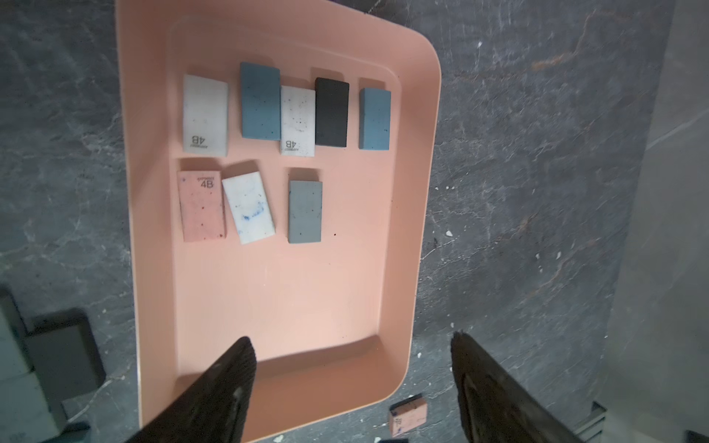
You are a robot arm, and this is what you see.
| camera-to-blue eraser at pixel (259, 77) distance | 6in. |
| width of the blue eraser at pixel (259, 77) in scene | 1in. |
